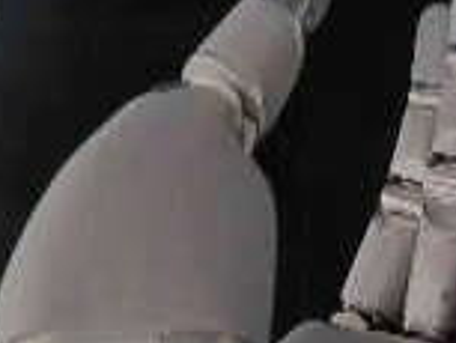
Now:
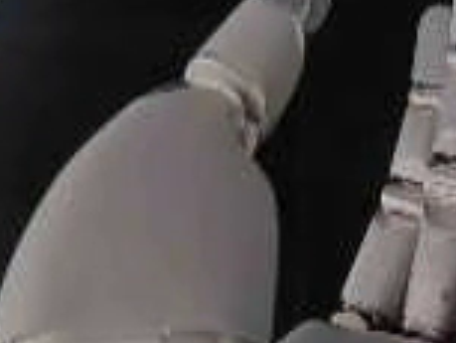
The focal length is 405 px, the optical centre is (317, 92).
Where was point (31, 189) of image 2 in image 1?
[36, 185]
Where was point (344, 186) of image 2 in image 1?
[345, 186]
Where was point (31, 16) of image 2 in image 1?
[35, 12]
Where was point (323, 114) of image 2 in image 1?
[328, 108]
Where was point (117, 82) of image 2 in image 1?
[122, 77]
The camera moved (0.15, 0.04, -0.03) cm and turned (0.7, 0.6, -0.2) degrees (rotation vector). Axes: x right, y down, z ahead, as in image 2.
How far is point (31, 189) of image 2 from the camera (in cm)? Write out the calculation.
In image 1: (36, 185)
Lens distortion: too large to triangulate
Depth by eye ~ 103.2 cm
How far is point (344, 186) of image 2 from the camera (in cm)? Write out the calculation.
In image 1: (345, 186)
Lens distortion: too large to triangulate
Depth by eye ~ 81.4 cm
